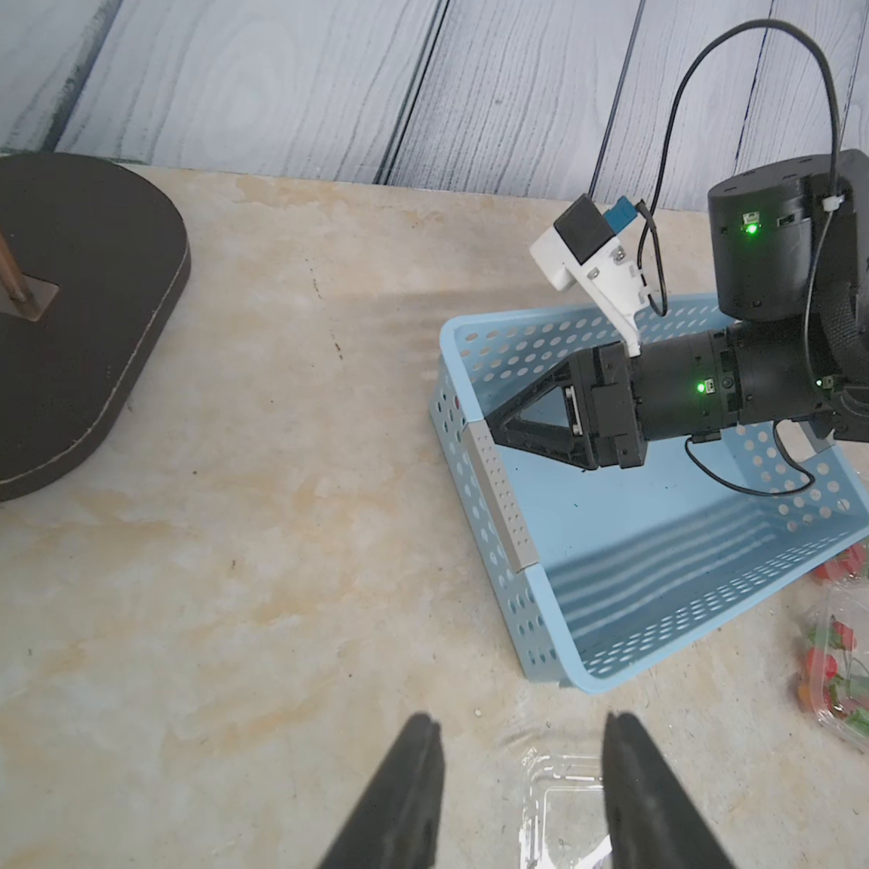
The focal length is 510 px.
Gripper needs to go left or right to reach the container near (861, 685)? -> Pretty sure it's right.
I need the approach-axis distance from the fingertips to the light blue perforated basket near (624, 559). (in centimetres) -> 22.7cm ahead.
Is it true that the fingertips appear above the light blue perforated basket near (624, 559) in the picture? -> No.
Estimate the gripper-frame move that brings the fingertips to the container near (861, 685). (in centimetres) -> The gripper should go 27.3cm to the right, 24.6cm down and 19.9cm forward.
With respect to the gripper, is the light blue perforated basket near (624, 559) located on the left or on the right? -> The light blue perforated basket near (624, 559)? right.
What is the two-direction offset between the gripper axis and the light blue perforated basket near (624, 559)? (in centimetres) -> Shift 8.9cm to the right and 15.5cm down.
